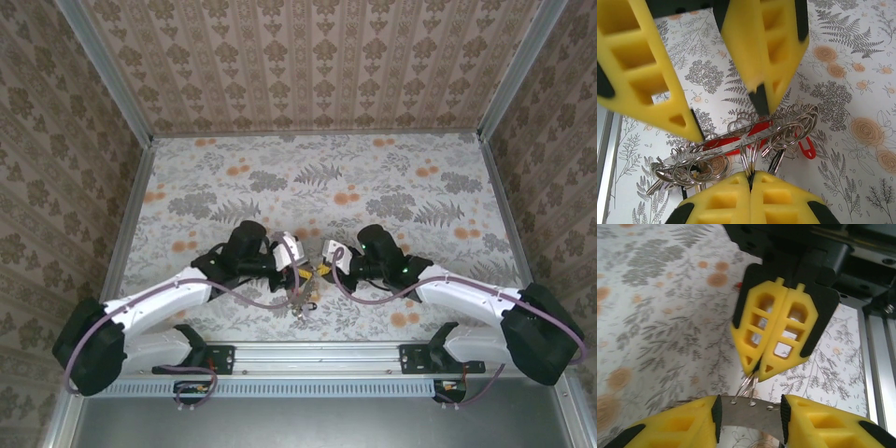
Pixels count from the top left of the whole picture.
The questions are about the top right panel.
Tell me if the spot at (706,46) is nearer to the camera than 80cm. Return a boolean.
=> True
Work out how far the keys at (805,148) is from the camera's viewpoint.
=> The keys at (805,148) sits about 21.9cm away.
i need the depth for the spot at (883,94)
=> 26.4cm, roughly.
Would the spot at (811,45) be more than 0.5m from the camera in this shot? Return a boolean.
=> False
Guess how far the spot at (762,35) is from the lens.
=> 7.1cm from the camera.
